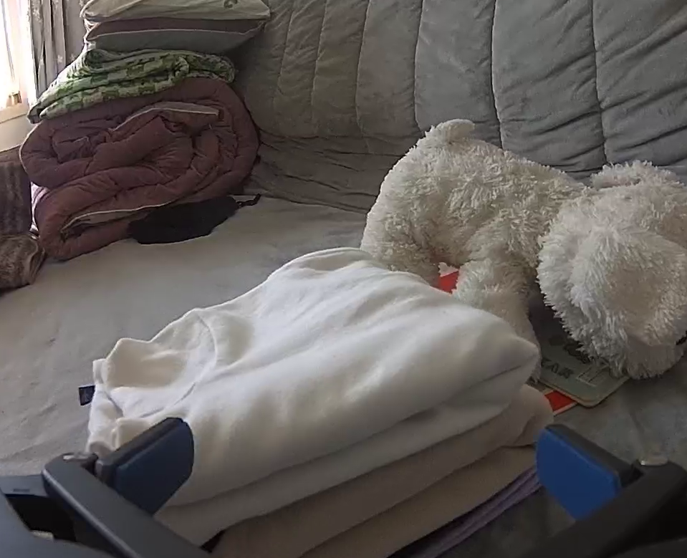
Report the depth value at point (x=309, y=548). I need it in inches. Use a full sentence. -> Point (x=309, y=548) appears at a camera distance of 7.4 inches.
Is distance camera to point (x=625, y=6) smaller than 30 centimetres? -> No
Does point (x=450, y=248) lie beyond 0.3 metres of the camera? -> Yes
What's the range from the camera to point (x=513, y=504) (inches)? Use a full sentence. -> Point (x=513, y=504) has a depth from the camera of 9.7 inches.
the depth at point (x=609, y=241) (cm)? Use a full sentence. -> Point (x=609, y=241) sits 28.1 centimetres from the camera.
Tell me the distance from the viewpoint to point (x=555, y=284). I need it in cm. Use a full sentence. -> Seen from the camera, point (x=555, y=284) lies at a depth of 32.1 centimetres.
